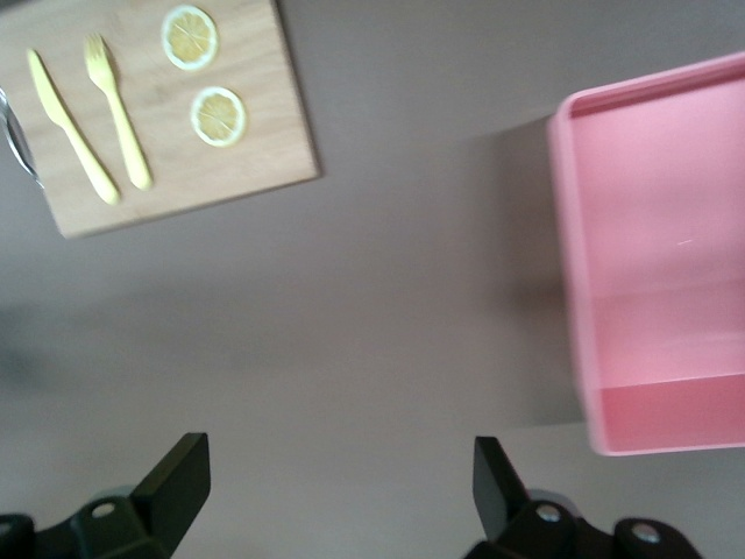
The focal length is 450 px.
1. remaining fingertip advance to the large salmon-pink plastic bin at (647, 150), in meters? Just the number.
0.280
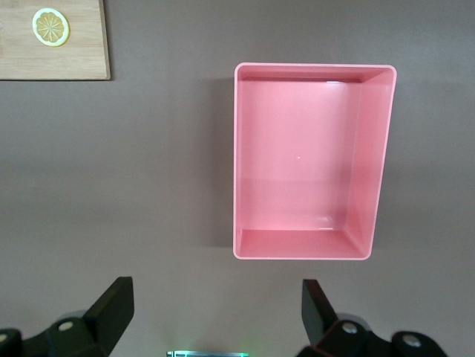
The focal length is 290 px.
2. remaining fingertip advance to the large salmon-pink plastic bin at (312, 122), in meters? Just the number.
0.391
